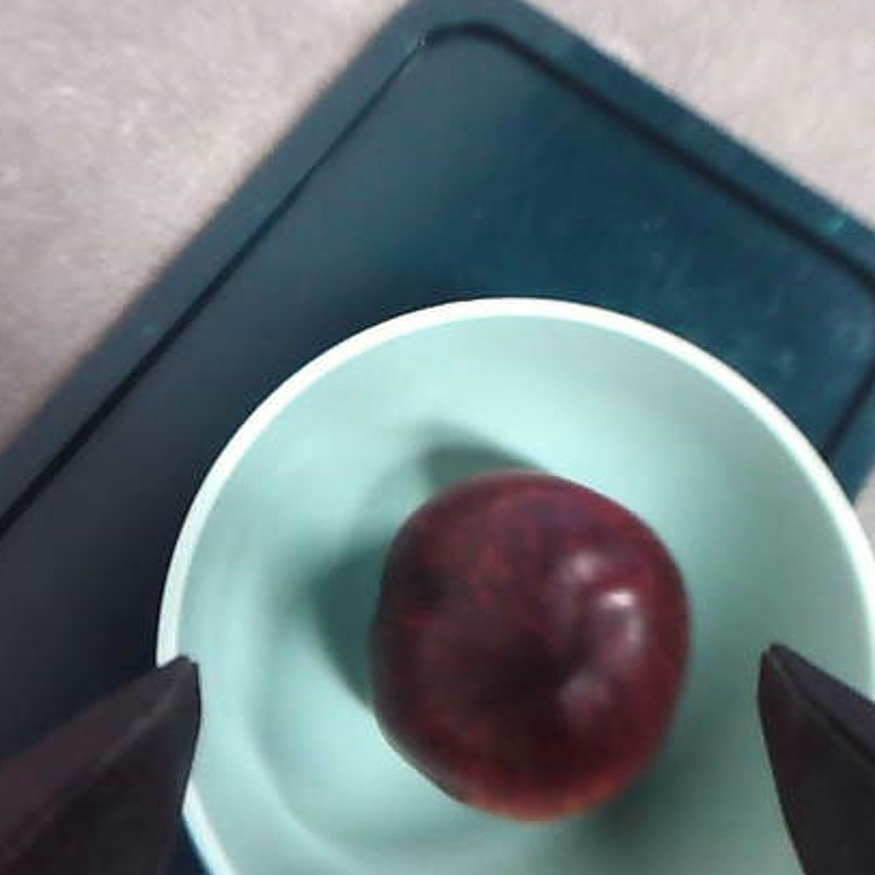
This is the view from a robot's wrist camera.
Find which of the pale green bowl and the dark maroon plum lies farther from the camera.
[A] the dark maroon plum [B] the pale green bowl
B
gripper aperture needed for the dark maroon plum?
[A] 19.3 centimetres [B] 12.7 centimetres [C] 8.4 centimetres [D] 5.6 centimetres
D
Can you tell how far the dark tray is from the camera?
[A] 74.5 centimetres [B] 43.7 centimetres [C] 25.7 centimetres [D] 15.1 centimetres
C
